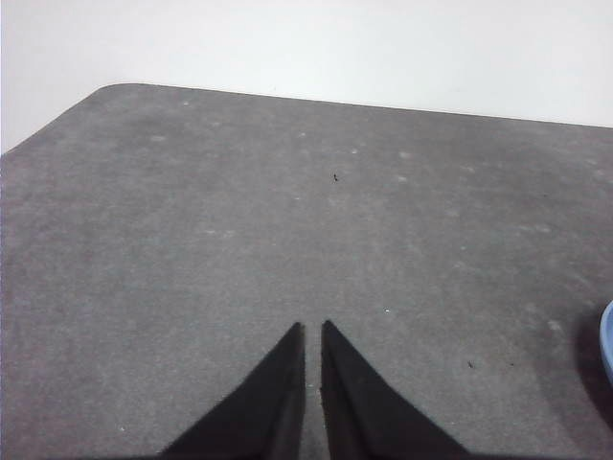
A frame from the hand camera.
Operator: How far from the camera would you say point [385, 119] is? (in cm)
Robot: 67.6 cm
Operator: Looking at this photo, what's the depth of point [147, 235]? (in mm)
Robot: 361 mm
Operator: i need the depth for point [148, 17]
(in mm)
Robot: 645 mm
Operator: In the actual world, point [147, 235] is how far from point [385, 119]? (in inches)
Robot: 17.3 in
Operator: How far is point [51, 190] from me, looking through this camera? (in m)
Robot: 0.407 m
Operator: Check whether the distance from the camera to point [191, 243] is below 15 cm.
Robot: no
